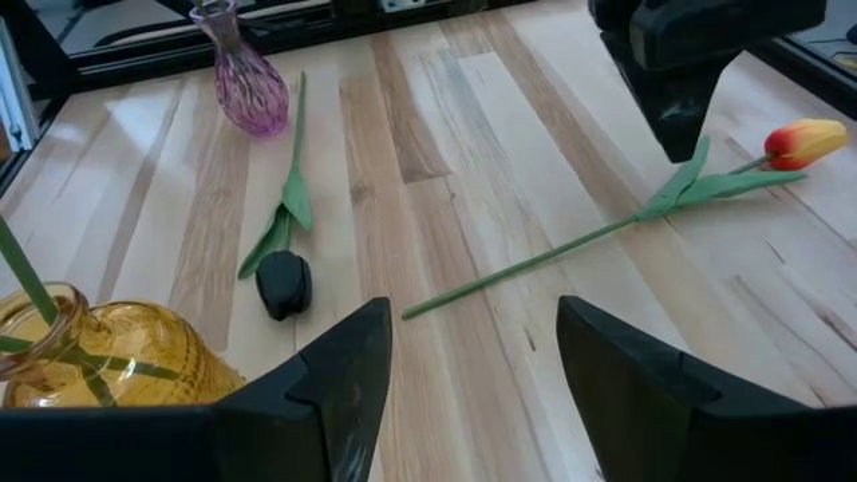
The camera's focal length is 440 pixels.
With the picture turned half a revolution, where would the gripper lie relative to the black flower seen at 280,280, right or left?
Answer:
left
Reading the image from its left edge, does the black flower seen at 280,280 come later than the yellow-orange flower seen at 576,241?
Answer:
no
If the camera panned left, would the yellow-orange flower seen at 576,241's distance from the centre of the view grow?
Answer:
yes
